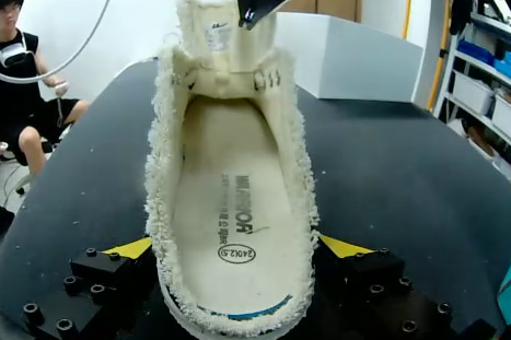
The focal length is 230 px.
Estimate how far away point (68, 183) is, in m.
0.167
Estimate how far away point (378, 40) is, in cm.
32.4
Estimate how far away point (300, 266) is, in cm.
8.9
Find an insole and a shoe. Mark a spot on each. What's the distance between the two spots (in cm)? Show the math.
Insole: pixel (234, 229), depth ≈ 11.3 cm
Shoe: pixel (232, 203), depth ≈ 12.5 cm
Offset across the image ≈ 1.1 cm
Depth offset = 12.5 − 11.3 = 1.2 cm
Total distance = √(offset across the image² + depth offset²) = √(1.1² + 1.2²) = 1.6 cm
